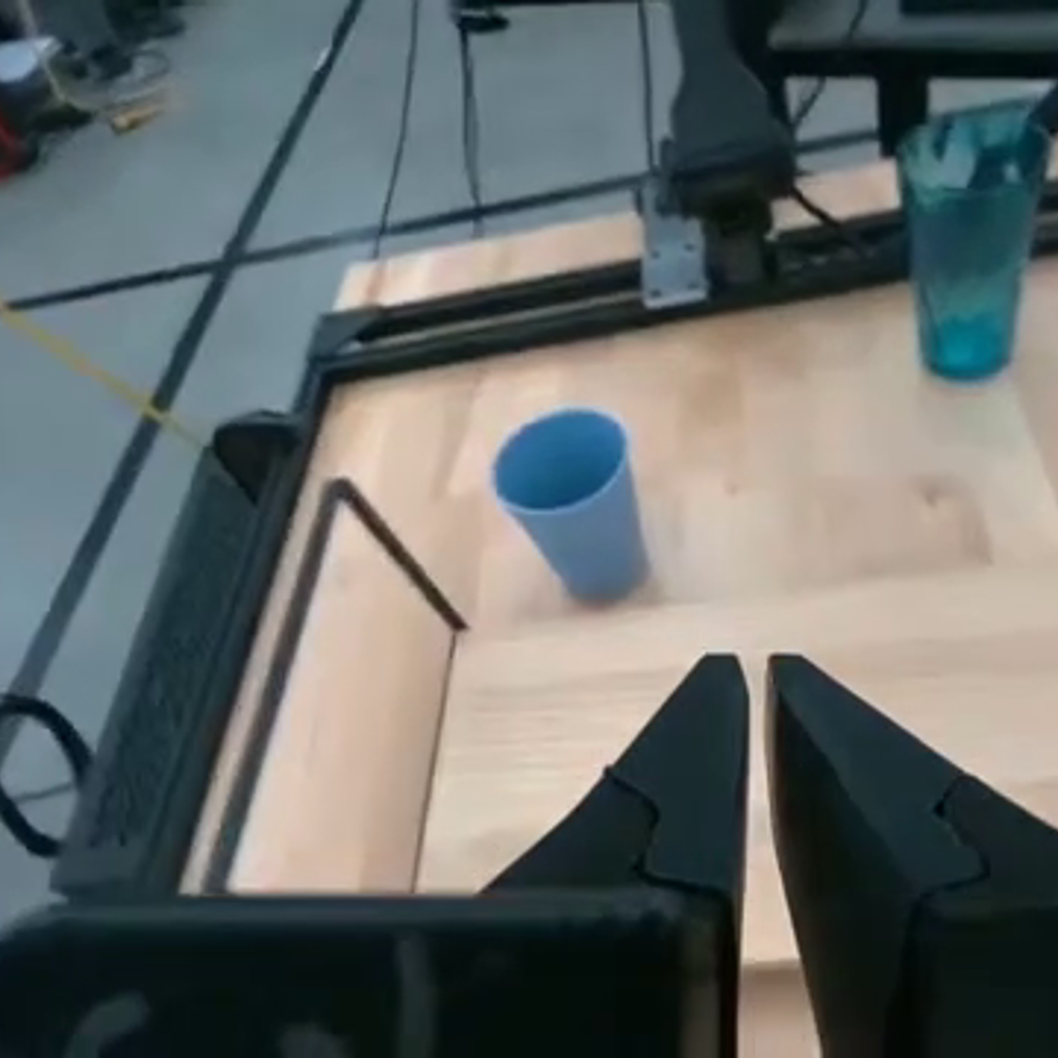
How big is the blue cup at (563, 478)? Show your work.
Physical size ~ 11.9 cm
Edge pixels: (552, 412), (584, 600)
Apparent size = sqrt((584 - 552)**2 + (600 - 412)**2) = 191 px
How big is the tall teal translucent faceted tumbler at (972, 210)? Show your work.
Physical size ~ 17.1 cm
Edge pixels: (972, 110), (972, 377)
Apparent size = 377 - 110 = 267 px
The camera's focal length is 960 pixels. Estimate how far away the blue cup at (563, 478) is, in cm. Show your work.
Depth = focal length * physical size / apparent size = 960 * 11.9 / 191 = 59.8 cm
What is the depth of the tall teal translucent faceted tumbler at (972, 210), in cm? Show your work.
Depth = focal length * physical size / apparent size = 960 * 17.1 / 267 = 61.5 cm
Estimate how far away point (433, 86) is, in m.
3.294
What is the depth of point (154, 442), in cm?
233.6
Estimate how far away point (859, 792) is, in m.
0.071
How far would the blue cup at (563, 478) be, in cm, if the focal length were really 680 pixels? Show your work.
Depth = focal length * physical size / apparent size = 680 * 11.9 / 191 = 42.4 cm
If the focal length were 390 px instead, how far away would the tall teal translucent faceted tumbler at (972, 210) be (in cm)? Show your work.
Depth = focal length * physical size / apparent size = 390 * 17.1 / 267 = 25.0 cm
